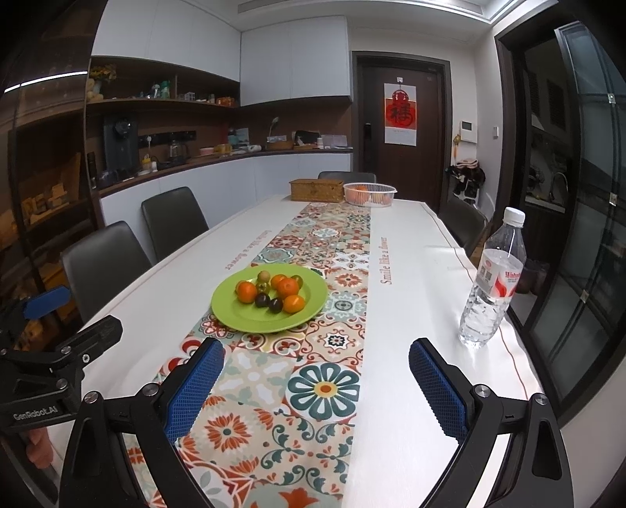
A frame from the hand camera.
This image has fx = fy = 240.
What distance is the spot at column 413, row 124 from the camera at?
198.0 cm
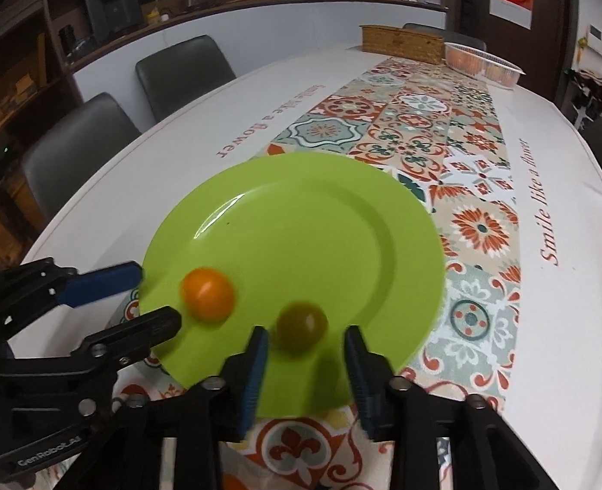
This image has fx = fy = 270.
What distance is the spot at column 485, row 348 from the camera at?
13.3 cm
